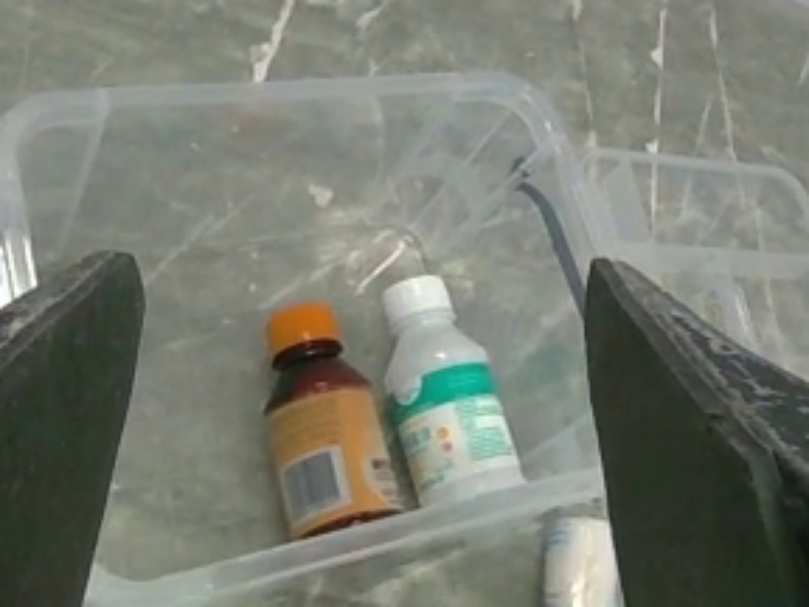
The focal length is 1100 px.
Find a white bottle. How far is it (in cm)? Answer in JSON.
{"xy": [448, 420], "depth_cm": 44.2}
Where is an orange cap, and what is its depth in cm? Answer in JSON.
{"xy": [310, 321], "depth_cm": 44.9}
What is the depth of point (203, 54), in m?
0.54
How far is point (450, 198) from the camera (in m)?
0.51
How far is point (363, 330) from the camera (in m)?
0.50
